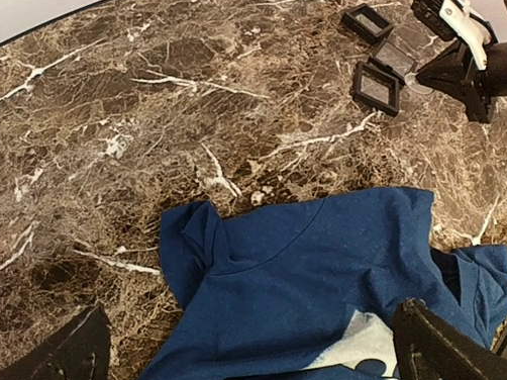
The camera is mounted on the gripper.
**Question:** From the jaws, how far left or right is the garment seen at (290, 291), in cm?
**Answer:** 4.3 to the right

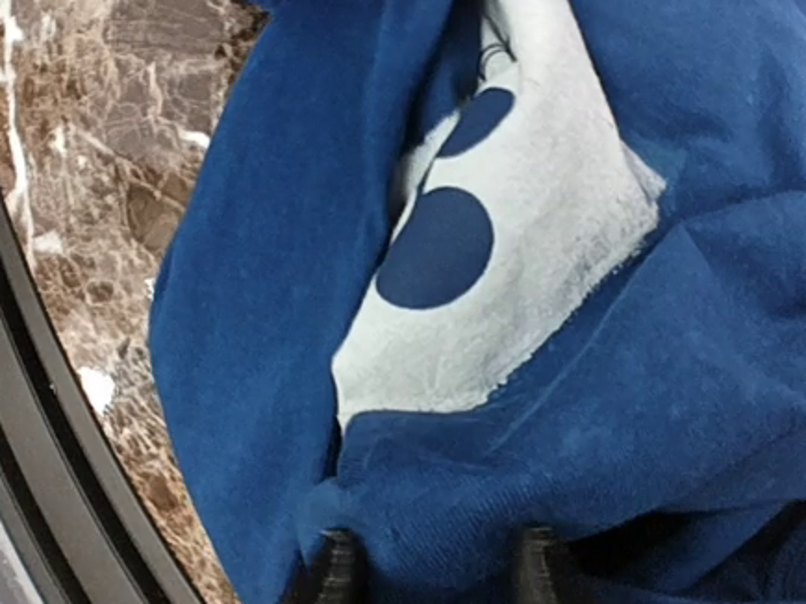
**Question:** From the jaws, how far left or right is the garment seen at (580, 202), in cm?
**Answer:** 3.2 to the right

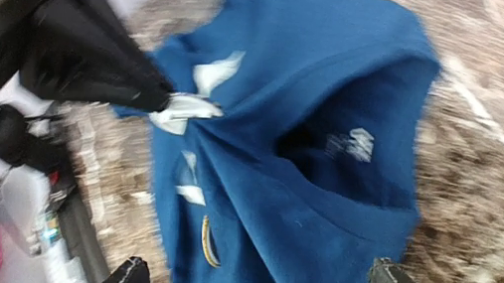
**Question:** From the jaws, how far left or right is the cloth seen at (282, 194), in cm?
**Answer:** 1.2 to the right

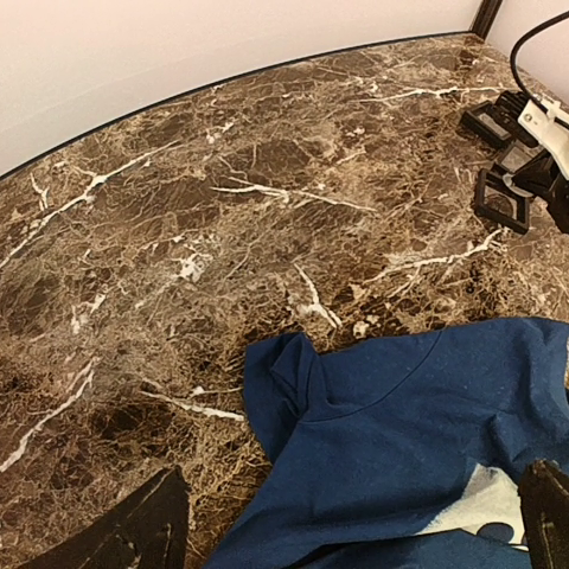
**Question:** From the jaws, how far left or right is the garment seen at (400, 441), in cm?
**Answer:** 4.2 to the right

